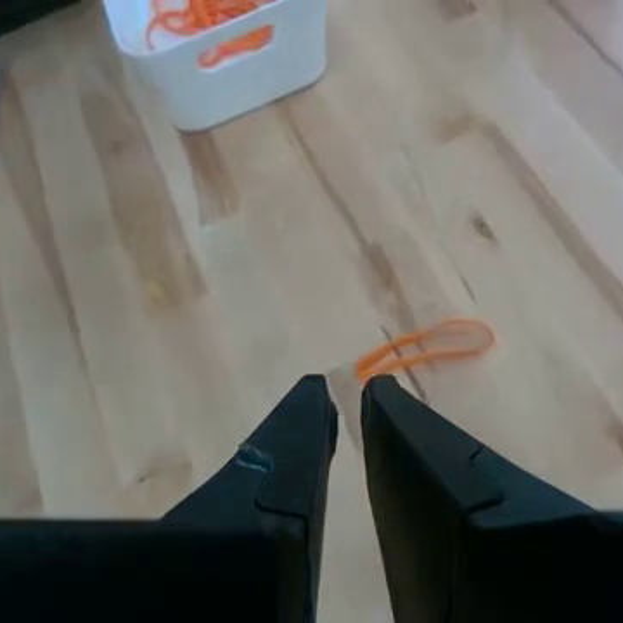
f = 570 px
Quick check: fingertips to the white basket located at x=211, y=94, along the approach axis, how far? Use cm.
about 31.8 centimetres
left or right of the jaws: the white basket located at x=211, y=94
left
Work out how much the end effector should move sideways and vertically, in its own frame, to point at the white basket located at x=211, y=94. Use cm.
7.2 centimetres to the left, then 6.0 centimetres up
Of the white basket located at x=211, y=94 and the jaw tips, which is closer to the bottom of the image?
the jaw tips
